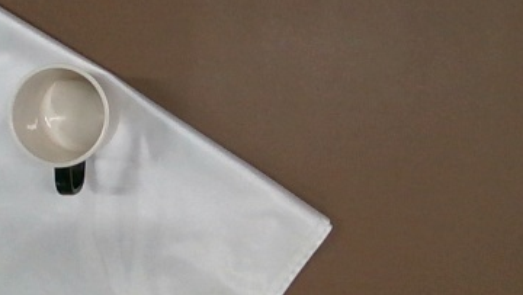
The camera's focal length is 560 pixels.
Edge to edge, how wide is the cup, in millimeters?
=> Around 99 mm
